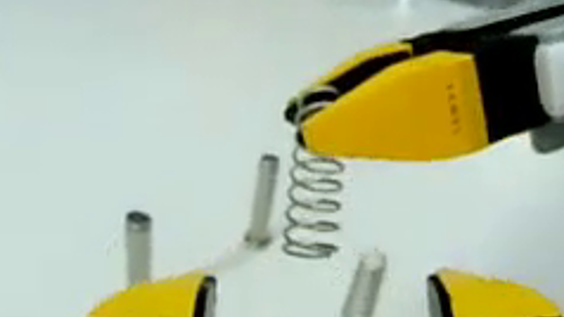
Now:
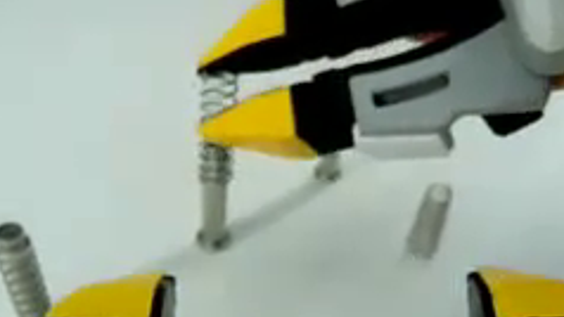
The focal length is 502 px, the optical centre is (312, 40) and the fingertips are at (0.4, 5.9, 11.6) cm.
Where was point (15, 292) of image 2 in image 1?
out of view
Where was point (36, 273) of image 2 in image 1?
out of view
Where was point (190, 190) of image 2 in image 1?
[113, 258]
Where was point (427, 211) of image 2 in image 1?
[362, 280]
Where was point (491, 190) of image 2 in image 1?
[428, 253]
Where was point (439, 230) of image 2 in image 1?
[375, 299]
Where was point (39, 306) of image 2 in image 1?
out of view
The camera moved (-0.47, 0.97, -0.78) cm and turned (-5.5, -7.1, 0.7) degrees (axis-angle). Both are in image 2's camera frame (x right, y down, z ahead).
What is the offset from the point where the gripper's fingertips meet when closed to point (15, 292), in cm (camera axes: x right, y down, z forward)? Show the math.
In image 1: out of view, so can't triangulate
Estimated depth ~ 14.5 cm
Right of the camera ~ -11.0 cm
Down from the camera ~ 9.4 cm
Offset = (right, down, depth) - fingertips = (-11.0, 9.4, 14.5) - (0.4, 5.9, 11.6) = (-11.4, 3.5, 2.9) cm
If I closed now, would that point be between the fingertips? no
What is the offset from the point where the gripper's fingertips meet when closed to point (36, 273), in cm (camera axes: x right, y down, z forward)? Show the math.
In image 1: out of view, so can't triangulate
Estimated depth ~ 15.1 cm
Right of the camera ~ -10.2 cm
Down from the camera ~ 8.6 cm
Offset = (right, down, depth) - fingertips = (-10.2, 8.6, 15.1) - (0.4, 5.9, 11.6) = (-10.6, 2.7, 3.5) cm
If I closed now, would that point be between the fingertips? no
